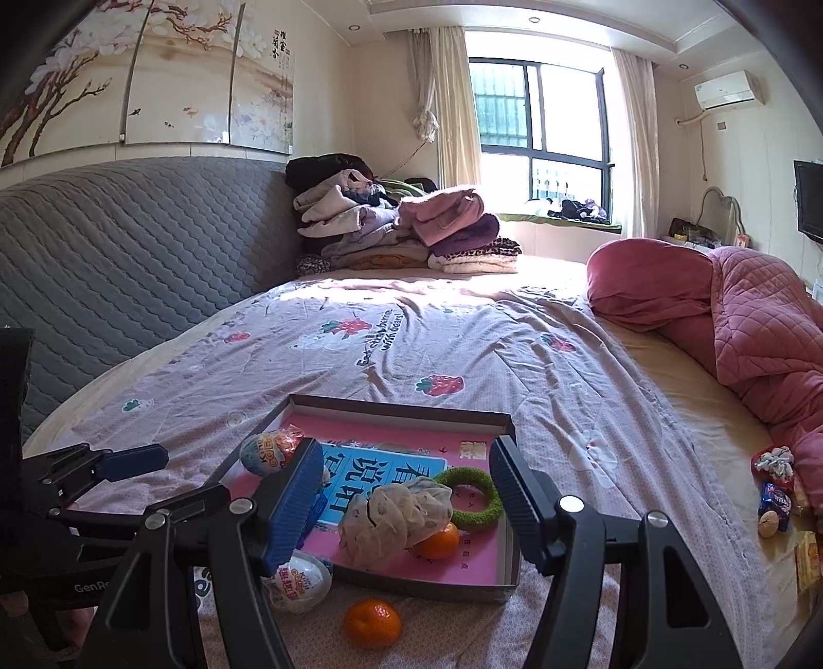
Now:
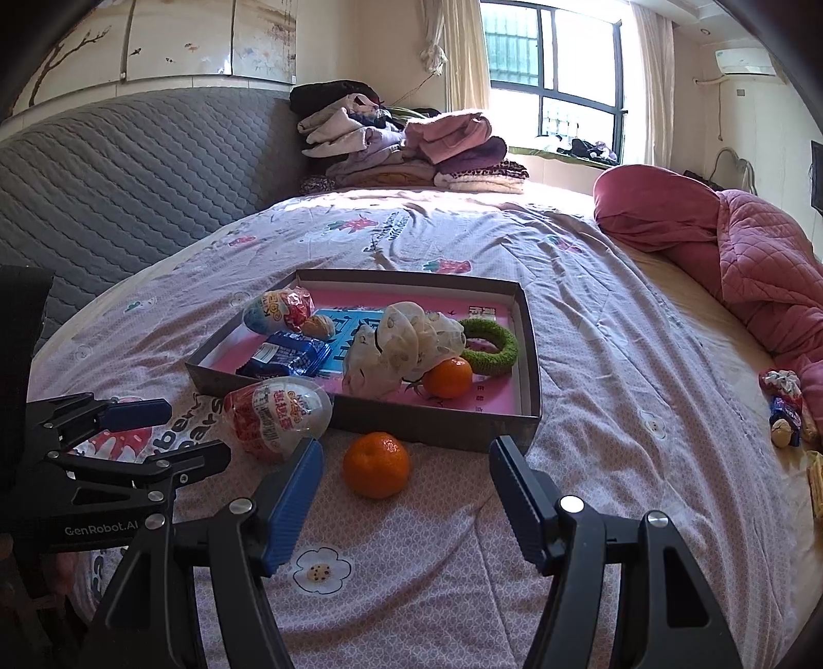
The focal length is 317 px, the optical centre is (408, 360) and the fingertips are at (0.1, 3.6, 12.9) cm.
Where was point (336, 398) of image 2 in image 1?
[334, 568]
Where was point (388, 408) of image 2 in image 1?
[381, 577]
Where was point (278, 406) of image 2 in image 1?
[284, 583]
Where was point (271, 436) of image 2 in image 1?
[280, 603]
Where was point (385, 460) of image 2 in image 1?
[378, 627]
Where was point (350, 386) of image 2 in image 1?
[347, 549]
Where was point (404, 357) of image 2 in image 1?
[394, 534]
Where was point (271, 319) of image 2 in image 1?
[267, 465]
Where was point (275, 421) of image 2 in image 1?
[282, 594]
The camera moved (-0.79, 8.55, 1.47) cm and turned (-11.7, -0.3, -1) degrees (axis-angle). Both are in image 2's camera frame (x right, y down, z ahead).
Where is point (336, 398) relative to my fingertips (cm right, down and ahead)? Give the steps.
In image 1: (334, 568)
Lens distortion: too large to triangulate
Depth ≈ 20.9 cm
Right of the camera = (x − centre x) × depth ÷ focal length = (336 − 408) × 20.9 ÷ 317 = -4.7 cm
Down from the camera = (y − centre y) × depth ÷ focal length = (398 − 360) × 20.9 ÷ 317 = 2.5 cm
Offset = (right, down, depth) − fingertips = (-4.7, 2.5, 20.9) − (0.1, 3.6, 12.9) = (-4.8, -1.1, 8.0) cm
Between the fingers? no
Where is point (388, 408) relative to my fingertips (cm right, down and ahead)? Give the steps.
In image 1: (381, 577)
Lens distortion: too large to triangulate
Depth ≈ 20.4 cm
Right of the camera = (x − centre x) × depth ÷ focal length = (388 − 408) × 20.4 ÷ 317 = -1.3 cm
Down from the camera = (y − centre y) × depth ÷ focal length = (408 − 360) × 20.4 ÷ 317 = 3.1 cm
Offset = (right, down, depth) − fingertips = (-1.3, 3.1, 20.4) − (0.1, 3.6, 12.9) = (-1.4, -0.5, 7.5) cm
Between the fingers? no
